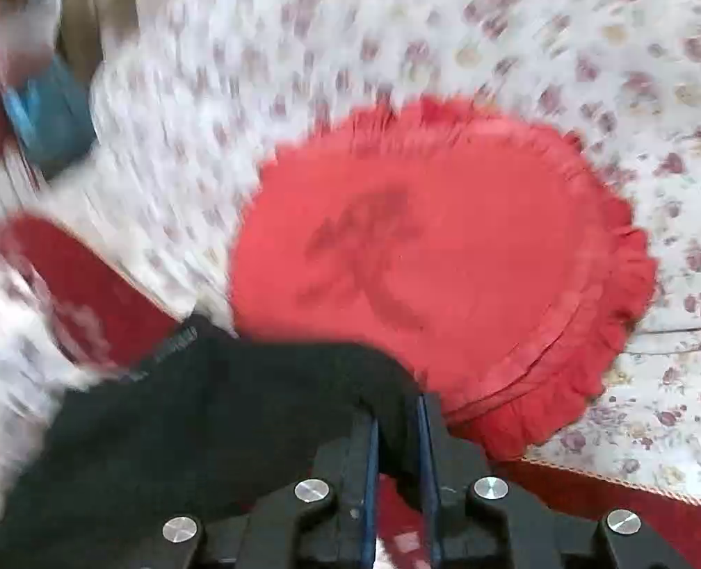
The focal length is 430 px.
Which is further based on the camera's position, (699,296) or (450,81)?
(450,81)

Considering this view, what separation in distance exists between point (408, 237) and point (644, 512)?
285mm

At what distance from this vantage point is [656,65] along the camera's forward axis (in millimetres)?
323

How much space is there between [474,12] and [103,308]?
576 mm

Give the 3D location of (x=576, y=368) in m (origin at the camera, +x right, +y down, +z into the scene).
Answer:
(0.177, 0.066, 0.300)

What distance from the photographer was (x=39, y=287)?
0.48 m

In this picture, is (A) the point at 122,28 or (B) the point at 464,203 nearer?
(B) the point at 464,203

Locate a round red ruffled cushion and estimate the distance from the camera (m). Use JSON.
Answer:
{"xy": [441, 256], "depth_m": 0.328}

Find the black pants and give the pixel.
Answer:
[191, 416]

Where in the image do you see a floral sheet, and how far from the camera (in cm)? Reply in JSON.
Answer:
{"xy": [699, 117], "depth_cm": 32.2}

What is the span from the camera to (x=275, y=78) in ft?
1.79

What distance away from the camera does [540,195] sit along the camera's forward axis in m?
0.32

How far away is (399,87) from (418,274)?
0.834ft

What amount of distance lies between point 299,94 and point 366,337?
14.75 inches

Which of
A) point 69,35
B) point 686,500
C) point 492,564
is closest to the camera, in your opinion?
point 492,564

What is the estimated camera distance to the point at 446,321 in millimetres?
313

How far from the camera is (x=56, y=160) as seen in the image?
0.86m

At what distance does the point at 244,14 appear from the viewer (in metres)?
0.53

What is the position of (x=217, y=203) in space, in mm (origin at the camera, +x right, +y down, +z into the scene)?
(-188, -113, 575)

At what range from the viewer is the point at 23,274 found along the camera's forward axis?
1.612ft
